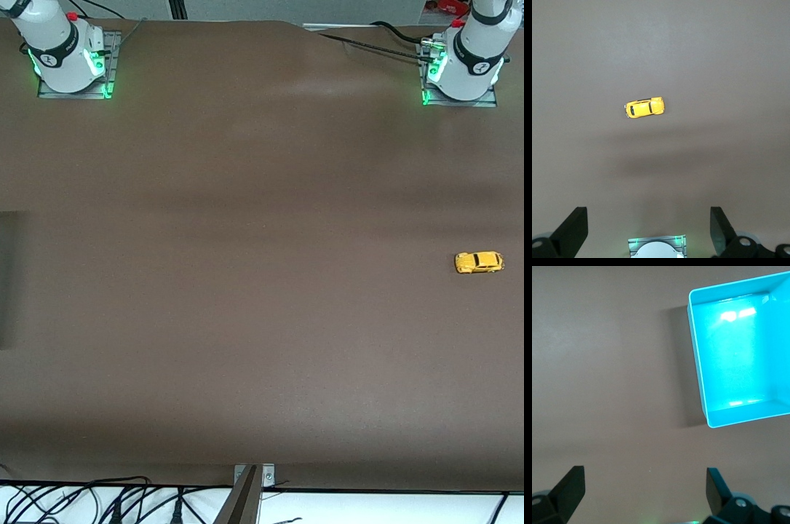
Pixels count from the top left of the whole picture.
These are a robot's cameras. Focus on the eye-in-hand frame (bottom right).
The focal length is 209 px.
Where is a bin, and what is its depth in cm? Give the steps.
Position in the image: (700, 373)
Opposite edges: (740, 281), (762, 418)
Size in the image = √((762 - 740)² + (418 - 281)²) = 139 px
Real size ≈ 33.0 cm
Depth = focal length · real size / size in the image = 209 · 33.0 / 139 = 49.6 cm
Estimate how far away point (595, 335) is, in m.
0.56
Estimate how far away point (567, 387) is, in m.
0.59
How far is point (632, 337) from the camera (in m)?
0.57
